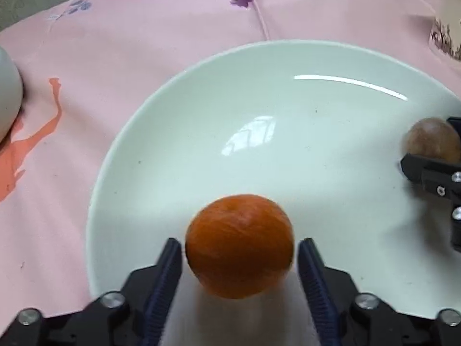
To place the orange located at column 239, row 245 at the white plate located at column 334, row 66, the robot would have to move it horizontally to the right in the image.
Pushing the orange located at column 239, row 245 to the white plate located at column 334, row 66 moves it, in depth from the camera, farther
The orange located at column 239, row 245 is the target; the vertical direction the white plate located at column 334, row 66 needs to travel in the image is down.
